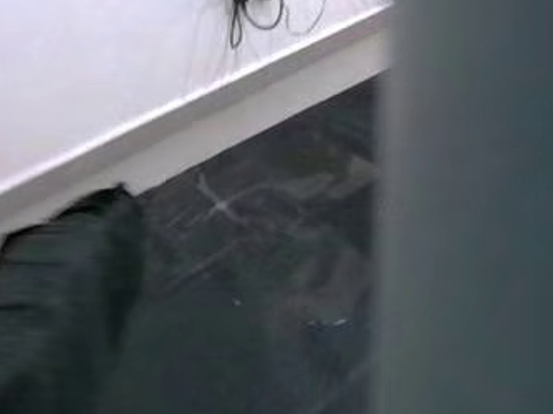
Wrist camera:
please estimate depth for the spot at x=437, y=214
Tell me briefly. Somewhere near 6.6cm.
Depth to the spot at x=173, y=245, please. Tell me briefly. 31.8cm from the camera.
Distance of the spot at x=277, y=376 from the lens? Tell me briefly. Close to 26.5cm.
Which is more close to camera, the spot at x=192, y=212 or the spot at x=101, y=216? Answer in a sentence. The spot at x=101, y=216 is nearer.
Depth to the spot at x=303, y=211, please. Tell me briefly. About 33.2cm from the camera.
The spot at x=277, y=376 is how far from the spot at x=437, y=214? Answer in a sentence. It comes to 20.8cm.
